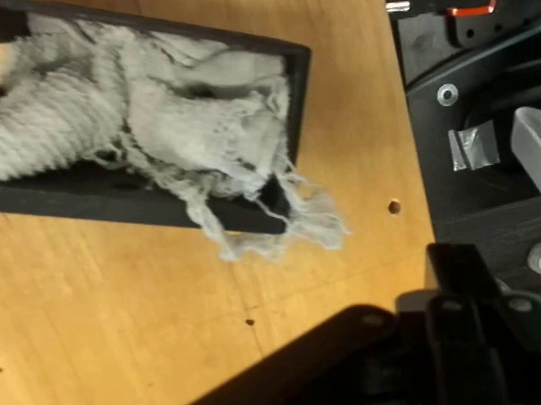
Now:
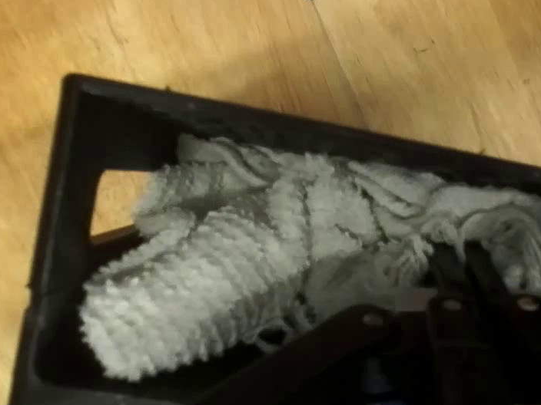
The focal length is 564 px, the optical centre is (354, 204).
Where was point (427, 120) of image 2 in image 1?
[186, 0]
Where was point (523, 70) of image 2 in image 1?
out of view
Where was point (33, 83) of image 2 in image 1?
out of view
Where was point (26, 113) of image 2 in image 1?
out of view
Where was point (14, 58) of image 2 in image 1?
out of view
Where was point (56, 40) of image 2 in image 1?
out of view
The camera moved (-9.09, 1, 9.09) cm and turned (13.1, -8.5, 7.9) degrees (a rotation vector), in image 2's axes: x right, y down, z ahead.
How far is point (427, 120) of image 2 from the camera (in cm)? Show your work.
Same point in image 1: (186, 0)
Lens distortion: small
Corrected for the turn = (186, 0) rotated by (-13.1, 8.5, -7.9) degrees = (264, 158)
Parallax in x = 264 - 427 = -163 px
Pixels from centre = 264 - 354 = -90 px
Depth = (focal length × move right - pixels from centre × move ahead) / parallax = (564 × (-9.09) - (-90) × 9.09) / (-163) = (-5126.76 - (-818.1)) / (-163) = -4308.66 / (-163) = 26.4 cm
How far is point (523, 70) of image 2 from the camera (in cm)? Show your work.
Same point in image 1: out of view, so can't triangulate
Depth ≈ 26.8 cm
